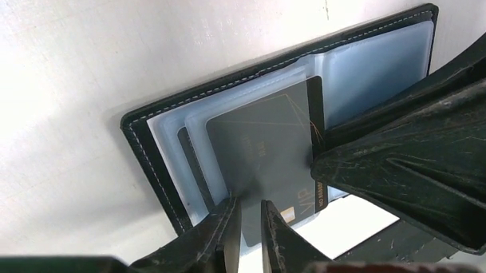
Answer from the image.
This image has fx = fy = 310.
Teleop check — nudging the hand 3 centimeters forward, would it still be short of the black card at (x=266, y=141)?
Options: Yes | No
No
